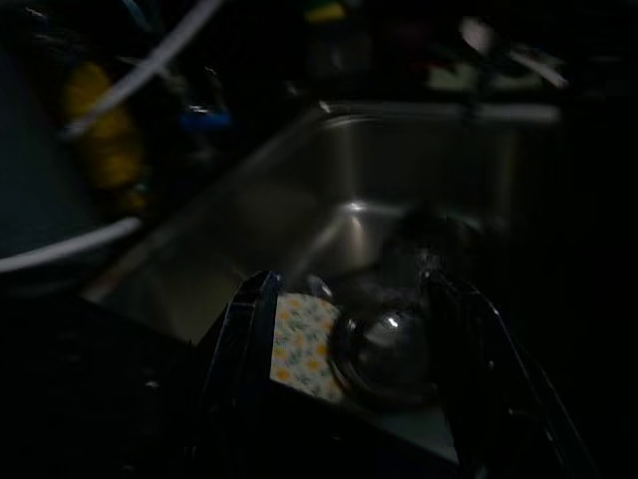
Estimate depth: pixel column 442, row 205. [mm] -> The z-distance from the camera to pixel column 442, row 205 is 686 millimeters.
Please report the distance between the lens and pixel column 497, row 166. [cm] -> Pixel column 497, row 166 appears at a camera distance of 61.3 centimeters.
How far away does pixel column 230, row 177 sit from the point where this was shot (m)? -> In this image, the depth of pixel column 230, row 177 is roughly 0.558 meters.
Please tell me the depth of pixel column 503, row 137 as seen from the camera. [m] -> The z-distance from the camera to pixel column 503, row 137 is 0.597 meters.
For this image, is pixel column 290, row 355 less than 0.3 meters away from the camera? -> no
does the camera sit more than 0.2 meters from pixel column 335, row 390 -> yes
